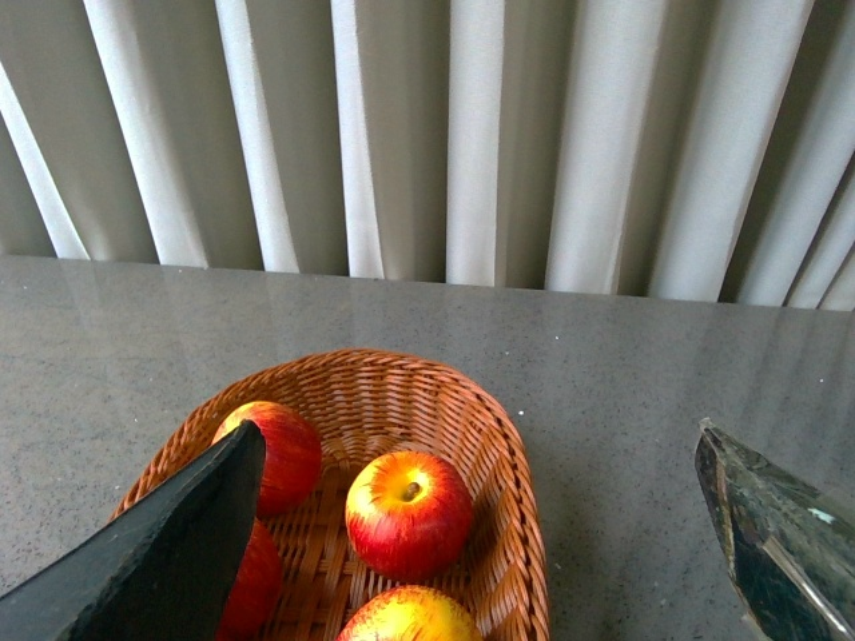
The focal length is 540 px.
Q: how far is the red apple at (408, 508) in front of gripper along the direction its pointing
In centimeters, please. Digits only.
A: 12.4
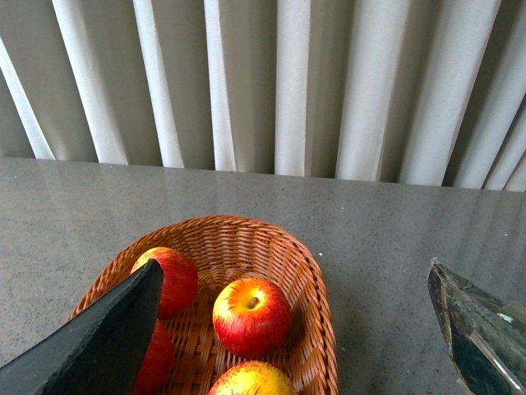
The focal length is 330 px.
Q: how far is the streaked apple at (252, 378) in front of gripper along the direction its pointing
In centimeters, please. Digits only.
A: 5.9
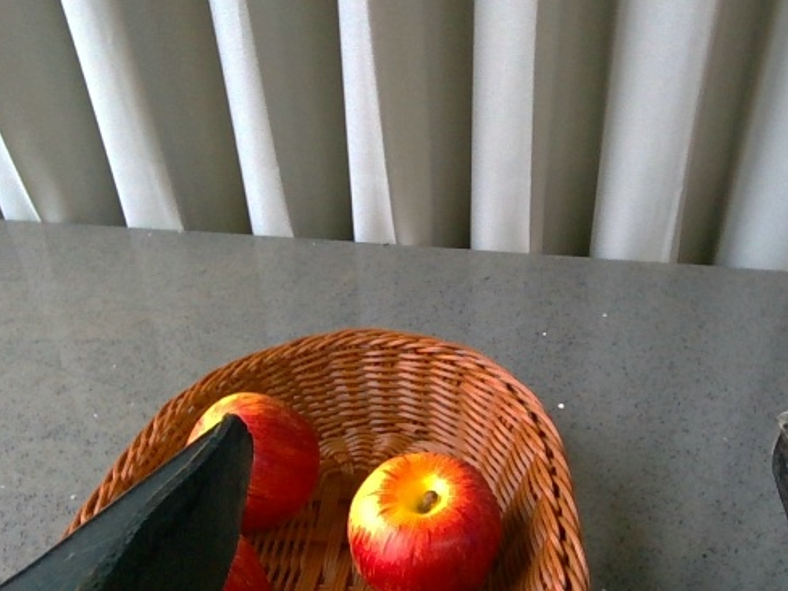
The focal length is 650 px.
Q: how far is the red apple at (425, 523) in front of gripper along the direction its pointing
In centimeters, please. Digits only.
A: 12.2
